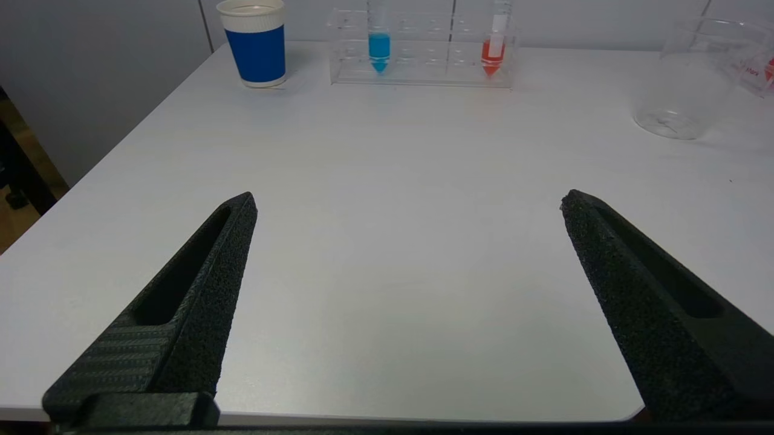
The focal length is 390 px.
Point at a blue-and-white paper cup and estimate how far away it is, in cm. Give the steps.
Position in the image: (254, 49)
Opposite edges: (229, 44), (283, 43)
Size in pixels = sqrt((283 - 229)^2 + (44 - 43)^2) = 54 px
True size: about 6.5 cm
Distance from the camera = focal length * true size / size in pixels = 390 * 6.5 / 54 = 46.9 cm
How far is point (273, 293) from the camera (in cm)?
26.3
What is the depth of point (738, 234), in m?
0.310
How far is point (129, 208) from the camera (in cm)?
32.7
